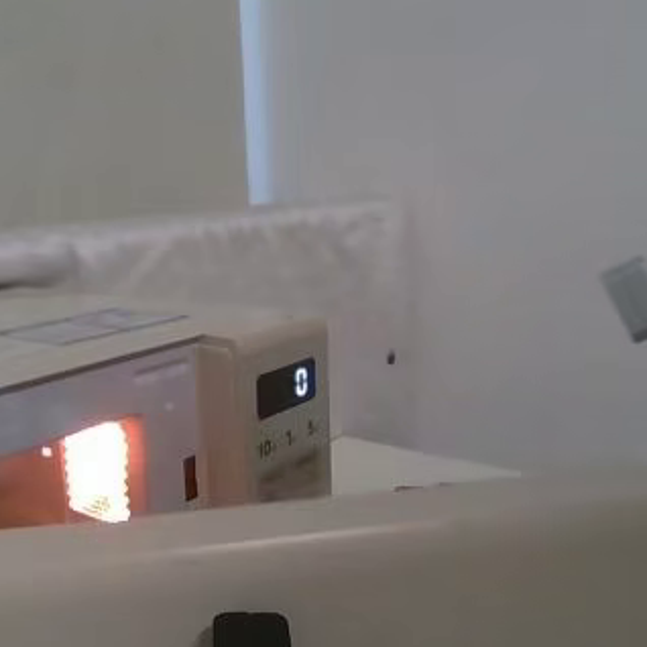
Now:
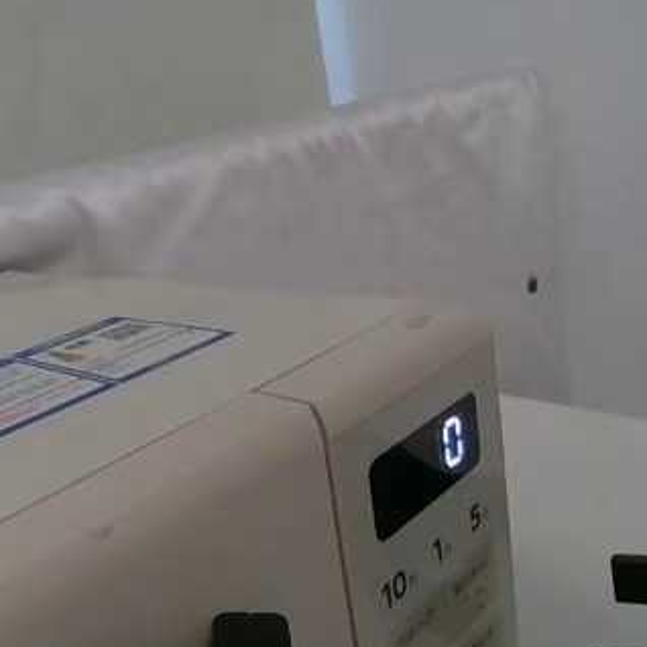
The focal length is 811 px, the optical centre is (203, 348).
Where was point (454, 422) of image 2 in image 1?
[303, 371]
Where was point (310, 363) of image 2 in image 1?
[231, 328]
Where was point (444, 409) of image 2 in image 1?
[297, 361]
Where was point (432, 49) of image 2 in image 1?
[330, 172]
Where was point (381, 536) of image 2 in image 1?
[260, 417]
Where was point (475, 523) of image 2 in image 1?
[310, 431]
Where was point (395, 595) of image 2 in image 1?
[264, 452]
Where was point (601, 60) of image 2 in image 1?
[449, 196]
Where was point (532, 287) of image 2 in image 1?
[390, 360]
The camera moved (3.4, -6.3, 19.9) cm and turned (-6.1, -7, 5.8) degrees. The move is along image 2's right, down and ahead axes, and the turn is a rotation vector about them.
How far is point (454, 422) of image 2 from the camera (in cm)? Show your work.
Match in image 1: (303, 371)
Lens distortion: small
With the camera's turn undone = (303, 371) rotated by (6.1, 7, -5.8) degrees = (404, 268)
Parallax in y = 268 − 422 = -154 px
Pixels from centre = 268 − 348 = -80 px
Depth = (focal length × move down − pixels from centre × move ahead) / parallax = (811 × (-6.3) − (-80) × 19.9) / (-154) = (-5109.3 − (-1592)) / (-154) = -3517.3 / (-154) = 22.8 cm
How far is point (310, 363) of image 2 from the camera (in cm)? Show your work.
Match in image 1: (231, 328)
Lens distortion: small
With the camera's turn undone = (231, 328) rotated by (6.1, 7, -5.8) degrees = (325, 232)
Parallax in y = 232 − 363 = -131 px
Pixels from centre = 232 − 348 = -116 px
Depth = (focal length × move down − pixels from centre × move ahead) / parallax = (811 × (-6.3) − (-116) × 19.9) / (-131) = (-5109.3 − (-2308.4)) / (-131) = -2800.9 / (-131) = 21.4 cm
